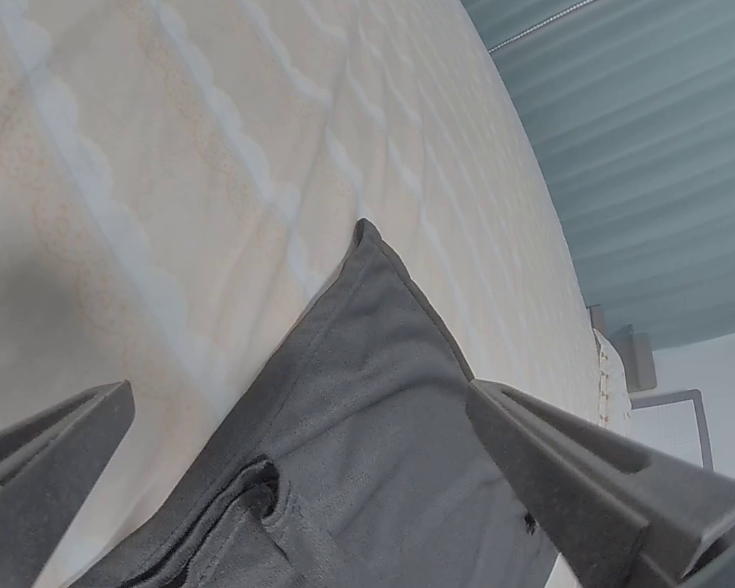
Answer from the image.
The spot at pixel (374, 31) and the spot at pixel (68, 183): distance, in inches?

Approximately 14 inches.

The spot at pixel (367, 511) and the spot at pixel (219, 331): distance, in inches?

Approximately 5 inches.

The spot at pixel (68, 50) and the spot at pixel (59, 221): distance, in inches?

Approximately 3 inches.

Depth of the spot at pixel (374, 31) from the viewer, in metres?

Approximately 0.32 metres.

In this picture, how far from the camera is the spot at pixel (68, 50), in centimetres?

Approximately 9 centimetres.

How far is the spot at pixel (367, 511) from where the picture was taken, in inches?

Approximately 7 inches.

